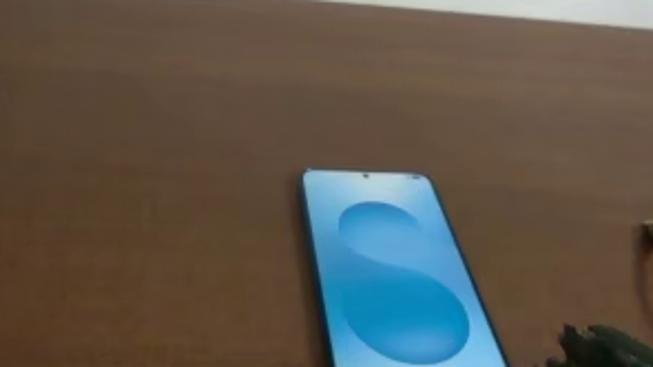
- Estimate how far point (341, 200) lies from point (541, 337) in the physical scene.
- 11.6cm.
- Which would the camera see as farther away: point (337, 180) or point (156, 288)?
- Point (337, 180).
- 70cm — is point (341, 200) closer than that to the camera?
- Yes.
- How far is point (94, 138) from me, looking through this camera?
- 40.7cm.
